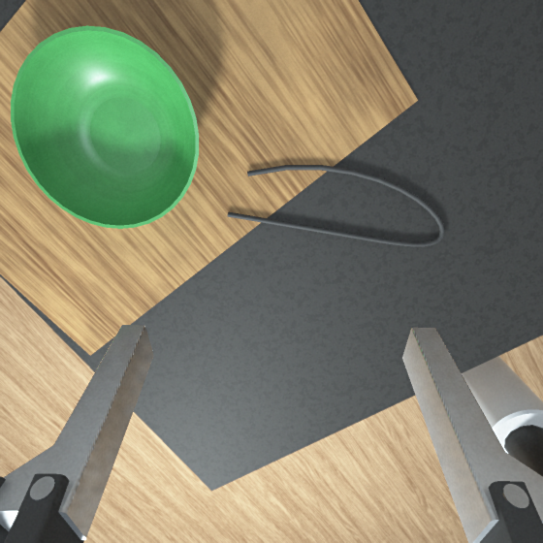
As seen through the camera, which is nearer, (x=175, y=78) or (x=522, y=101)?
(x=175, y=78)

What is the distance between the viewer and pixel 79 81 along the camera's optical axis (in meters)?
0.316

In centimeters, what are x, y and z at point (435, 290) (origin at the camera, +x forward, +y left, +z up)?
(39.0, -17.7, -2.0)

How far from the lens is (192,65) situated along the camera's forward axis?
1.052 ft

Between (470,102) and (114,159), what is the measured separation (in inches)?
13.05

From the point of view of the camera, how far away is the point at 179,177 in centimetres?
33.1

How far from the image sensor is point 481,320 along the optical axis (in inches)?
15.80

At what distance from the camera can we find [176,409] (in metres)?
0.461

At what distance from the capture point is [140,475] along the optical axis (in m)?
1.373

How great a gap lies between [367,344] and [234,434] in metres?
0.212

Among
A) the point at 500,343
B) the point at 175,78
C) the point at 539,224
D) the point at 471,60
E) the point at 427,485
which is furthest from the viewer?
the point at 427,485

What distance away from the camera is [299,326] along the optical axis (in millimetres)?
412

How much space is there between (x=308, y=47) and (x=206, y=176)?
14.5 centimetres

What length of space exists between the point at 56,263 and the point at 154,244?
0.112 metres

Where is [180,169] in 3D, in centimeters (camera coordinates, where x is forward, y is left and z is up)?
(33.2, 8.3, 9.4)

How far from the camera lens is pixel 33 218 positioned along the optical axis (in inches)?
14.80

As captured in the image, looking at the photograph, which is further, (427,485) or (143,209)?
(427,485)
